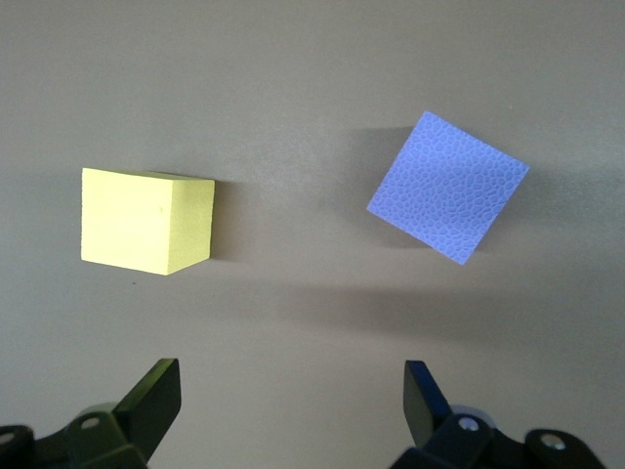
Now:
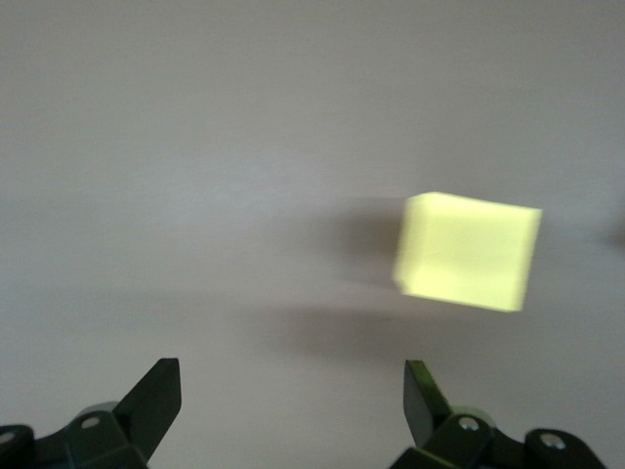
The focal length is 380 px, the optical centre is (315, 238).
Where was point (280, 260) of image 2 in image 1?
[40, 201]
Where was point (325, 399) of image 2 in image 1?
[83, 327]
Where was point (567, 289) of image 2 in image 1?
[281, 241]
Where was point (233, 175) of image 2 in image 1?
out of view
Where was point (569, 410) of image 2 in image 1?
[284, 355]
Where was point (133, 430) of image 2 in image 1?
on the gripper
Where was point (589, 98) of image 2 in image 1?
[301, 46]
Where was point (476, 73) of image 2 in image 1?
[196, 20]
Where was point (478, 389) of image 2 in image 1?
[205, 329]
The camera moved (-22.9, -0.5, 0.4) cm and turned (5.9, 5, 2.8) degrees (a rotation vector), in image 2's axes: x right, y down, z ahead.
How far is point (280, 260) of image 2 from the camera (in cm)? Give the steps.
Same point in image 1: (40, 201)
Lens distortion: small
Without the rotation = (40, 201) rotated by (-5.9, -5, -2.8) degrees = (-14, 254)
Shift in x = -14 - 280 = -294 px
Pixels from centre = -14 - 315 = -329 px
Depth = (focal length * move right - pixels from centre * move ahead) / shift = (380 * (-22.9) - (-329) * 0.4) / (-294) = (-8702 - (-131.6)) / (-294) = -8570.4 / (-294) = 29.2 cm
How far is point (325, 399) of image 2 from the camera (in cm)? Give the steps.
Same point in image 1: (83, 327)
Lens distortion: small
Without the rotation = (83, 327) rotated by (-5.9, -5, -2.8) degrees = (32, 390)
Shift in x = 32 - 325 = -293 px
Pixels from centre = 32 - 315 = -283 px
Depth = (focal length * move right - pixels from centre * move ahead) / shift = (380 * (-22.9) - (-283) * 0.4) / (-293) = (-8702 - (-113.2)) / (-293) = -8588.8 / (-293) = 29.3 cm
